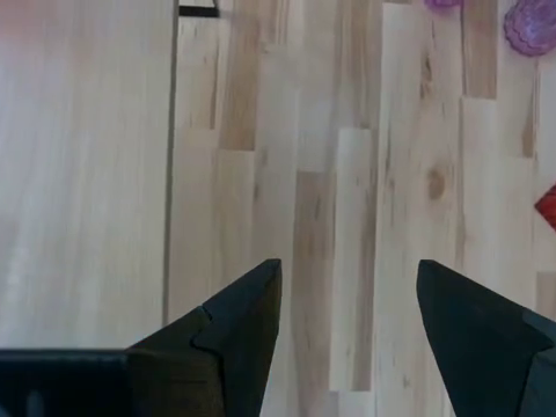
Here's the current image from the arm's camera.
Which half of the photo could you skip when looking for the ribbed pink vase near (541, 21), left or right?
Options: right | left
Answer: left
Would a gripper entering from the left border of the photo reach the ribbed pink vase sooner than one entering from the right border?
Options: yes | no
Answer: no
